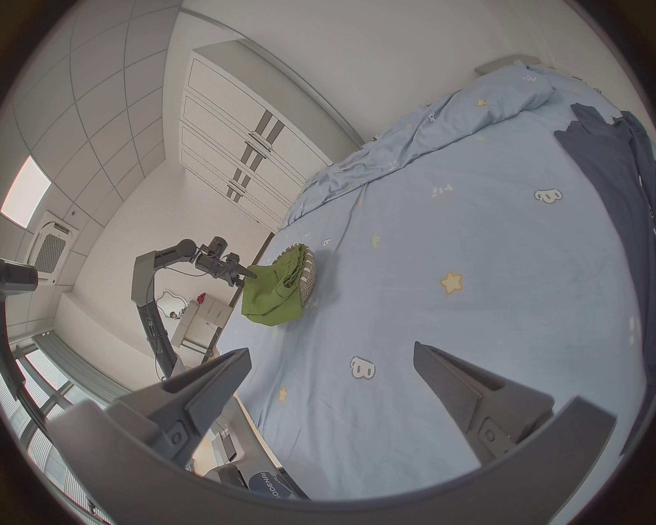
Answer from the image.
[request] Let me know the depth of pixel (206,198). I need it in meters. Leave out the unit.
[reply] 2.752
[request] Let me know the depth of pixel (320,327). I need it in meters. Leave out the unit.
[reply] 0.400
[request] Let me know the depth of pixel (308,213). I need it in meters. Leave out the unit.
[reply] 1.033
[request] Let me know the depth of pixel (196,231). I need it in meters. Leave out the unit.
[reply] 2.760
